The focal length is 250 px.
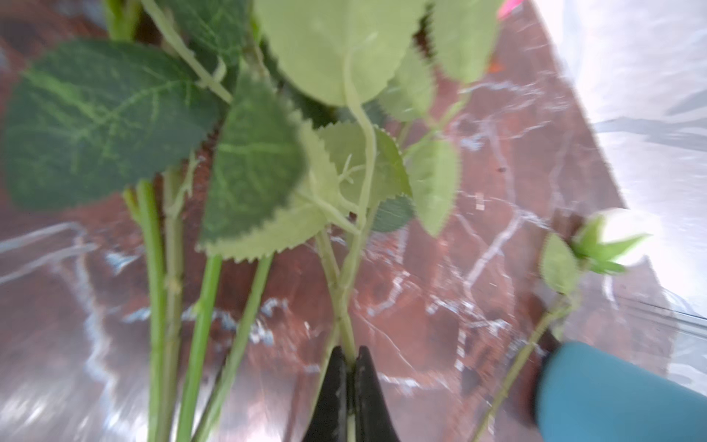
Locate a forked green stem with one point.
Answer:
(341, 306)

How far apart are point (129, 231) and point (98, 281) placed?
0.060ft

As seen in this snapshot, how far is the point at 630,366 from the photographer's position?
215 millimetres

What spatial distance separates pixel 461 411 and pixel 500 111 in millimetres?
214

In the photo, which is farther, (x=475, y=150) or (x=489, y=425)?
(x=489, y=425)

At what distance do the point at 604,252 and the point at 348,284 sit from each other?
0.252 metres

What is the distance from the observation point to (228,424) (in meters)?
0.108

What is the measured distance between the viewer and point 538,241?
0.225m

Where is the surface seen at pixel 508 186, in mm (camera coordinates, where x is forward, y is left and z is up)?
(197, -124, 25)

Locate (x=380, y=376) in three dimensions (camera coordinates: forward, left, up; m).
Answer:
(0.147, -0.017, -0.087)

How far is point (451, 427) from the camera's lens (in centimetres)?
18.3

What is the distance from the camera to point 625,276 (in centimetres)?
34.6

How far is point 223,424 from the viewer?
0.107m

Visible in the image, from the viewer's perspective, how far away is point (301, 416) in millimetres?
124

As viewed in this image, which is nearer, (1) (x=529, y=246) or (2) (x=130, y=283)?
(2) (x=130, y=283)

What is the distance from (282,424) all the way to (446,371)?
116 millimetres

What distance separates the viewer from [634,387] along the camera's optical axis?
197mm

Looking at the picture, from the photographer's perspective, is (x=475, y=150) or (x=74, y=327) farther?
(x=475, y=150)
